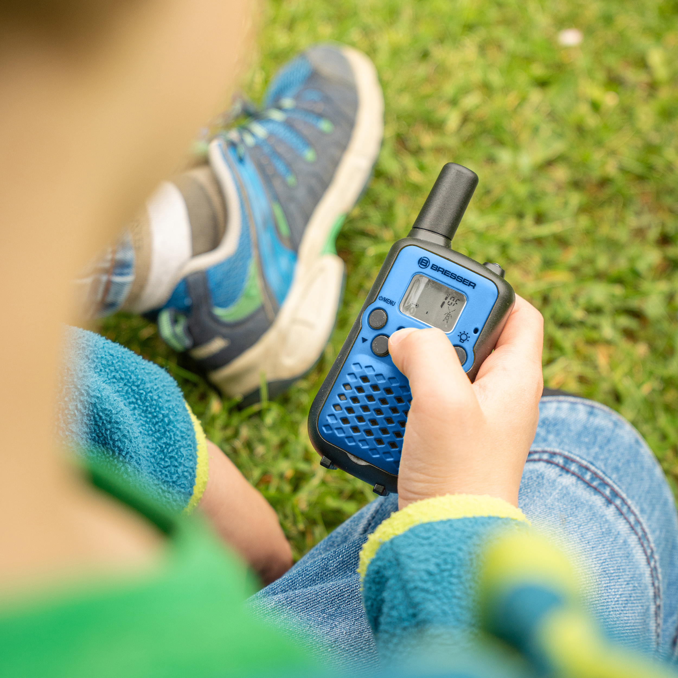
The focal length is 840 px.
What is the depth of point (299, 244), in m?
0.50
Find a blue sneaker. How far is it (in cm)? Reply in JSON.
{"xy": [279, 226], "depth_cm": 49.4}
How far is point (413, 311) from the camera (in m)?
0.35
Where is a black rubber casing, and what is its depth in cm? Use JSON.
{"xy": [355, 331], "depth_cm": 35.1}
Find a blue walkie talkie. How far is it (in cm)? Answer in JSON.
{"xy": [392, 306], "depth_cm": 35.1}
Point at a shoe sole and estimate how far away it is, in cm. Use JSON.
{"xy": [314, 264], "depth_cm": 50.1}
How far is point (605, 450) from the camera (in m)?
0.40
